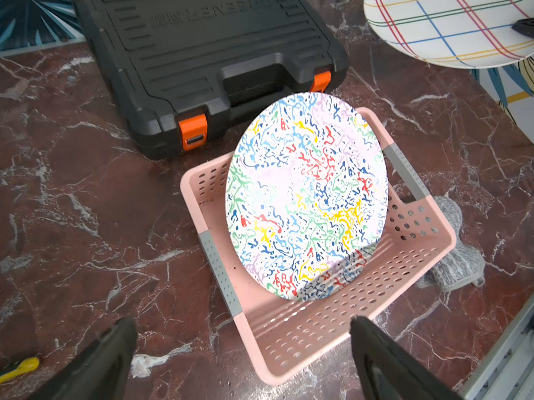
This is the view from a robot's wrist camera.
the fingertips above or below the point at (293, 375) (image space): above
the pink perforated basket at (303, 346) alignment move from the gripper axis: right by 62 millimeters and down by 141 millimeters
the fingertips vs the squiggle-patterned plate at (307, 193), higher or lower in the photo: lower
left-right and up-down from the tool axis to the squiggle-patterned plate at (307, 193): right by 88 millimeters and down by 41 millimeters
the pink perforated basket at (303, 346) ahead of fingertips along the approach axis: 78 millimeters
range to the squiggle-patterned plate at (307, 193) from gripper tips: 229 millimeters
